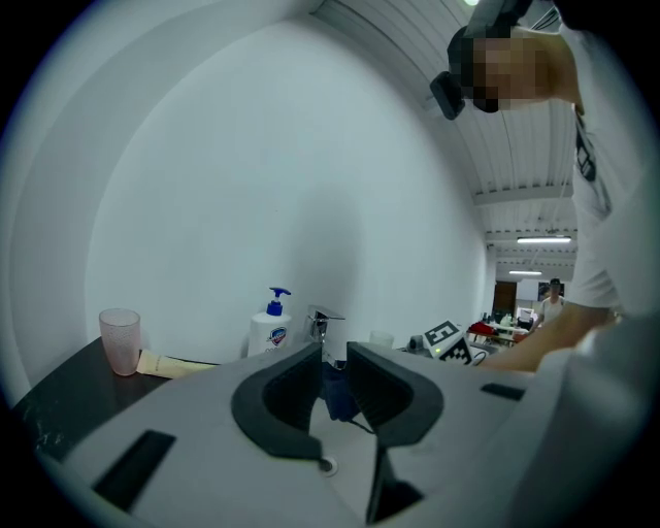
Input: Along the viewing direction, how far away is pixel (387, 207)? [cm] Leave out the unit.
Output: 58
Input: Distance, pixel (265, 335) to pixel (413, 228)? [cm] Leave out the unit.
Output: 73
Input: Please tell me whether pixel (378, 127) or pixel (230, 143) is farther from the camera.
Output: pixel (378, 127)
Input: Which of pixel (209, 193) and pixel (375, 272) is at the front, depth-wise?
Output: pixel (209, 193)
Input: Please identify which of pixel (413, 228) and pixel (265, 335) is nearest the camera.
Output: pixel (265, 335)
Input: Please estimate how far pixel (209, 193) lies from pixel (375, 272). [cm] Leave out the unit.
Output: 54
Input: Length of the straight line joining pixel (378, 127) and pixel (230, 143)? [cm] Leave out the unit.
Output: 64
